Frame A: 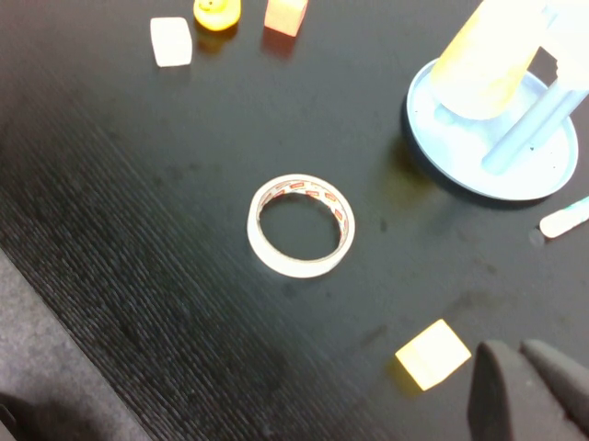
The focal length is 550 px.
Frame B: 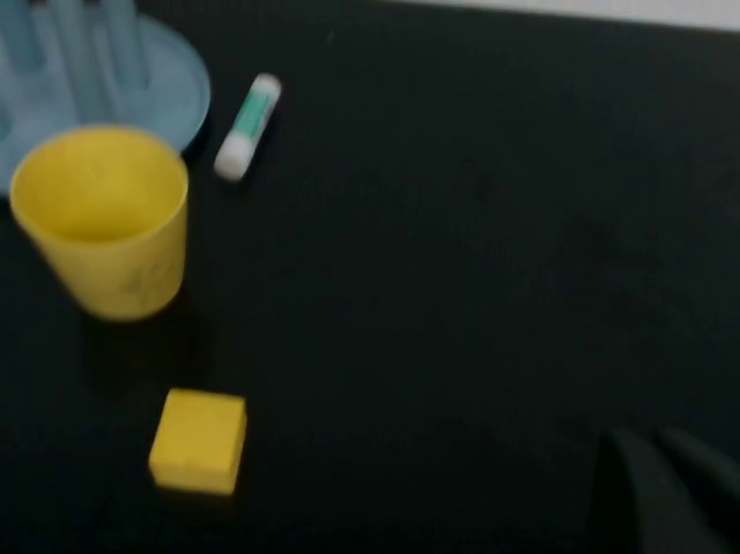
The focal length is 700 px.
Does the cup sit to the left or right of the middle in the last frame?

Left

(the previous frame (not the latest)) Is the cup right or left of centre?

Right

